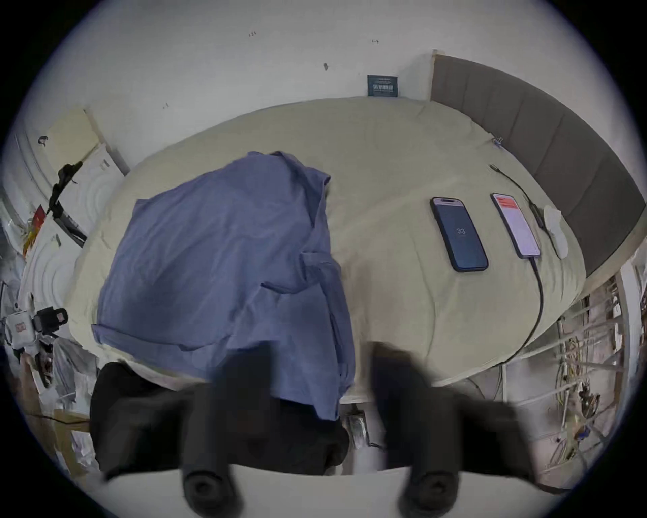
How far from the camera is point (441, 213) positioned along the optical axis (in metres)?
0.29

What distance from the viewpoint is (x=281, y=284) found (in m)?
0.25

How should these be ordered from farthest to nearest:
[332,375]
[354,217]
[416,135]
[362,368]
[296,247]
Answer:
[416,135] → [354,217] → [296,247] → [362,368] → [332,375]

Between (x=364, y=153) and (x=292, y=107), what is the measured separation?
63.3cm

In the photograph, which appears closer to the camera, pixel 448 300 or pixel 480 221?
pixel 448 300

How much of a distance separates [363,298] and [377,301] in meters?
0.02

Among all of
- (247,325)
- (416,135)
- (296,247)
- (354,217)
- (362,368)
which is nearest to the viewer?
(362,368)

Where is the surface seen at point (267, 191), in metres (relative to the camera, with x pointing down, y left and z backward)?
(-0.125, 0.103, -0.329)

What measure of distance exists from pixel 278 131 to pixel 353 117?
10.26 inches

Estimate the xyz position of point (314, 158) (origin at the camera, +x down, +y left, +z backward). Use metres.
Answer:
(-0.236, 0.021, -0.409)

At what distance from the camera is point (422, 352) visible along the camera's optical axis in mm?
197

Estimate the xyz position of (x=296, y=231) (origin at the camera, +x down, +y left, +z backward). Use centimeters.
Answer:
(-4.2, 4.2, -28.6)

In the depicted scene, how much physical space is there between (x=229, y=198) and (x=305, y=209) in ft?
0.56

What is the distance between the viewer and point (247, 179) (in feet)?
1.15

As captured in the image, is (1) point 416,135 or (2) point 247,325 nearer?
(2) point 247,325

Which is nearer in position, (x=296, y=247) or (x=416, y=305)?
(x=416, y=305)

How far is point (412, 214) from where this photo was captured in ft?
0.98

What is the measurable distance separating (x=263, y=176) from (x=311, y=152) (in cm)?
15.8

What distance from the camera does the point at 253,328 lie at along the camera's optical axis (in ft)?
0.72

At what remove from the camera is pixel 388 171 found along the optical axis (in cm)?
35.7

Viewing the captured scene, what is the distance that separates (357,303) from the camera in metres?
0.24

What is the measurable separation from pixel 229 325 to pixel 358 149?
1.484ft

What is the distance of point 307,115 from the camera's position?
23.86 inches
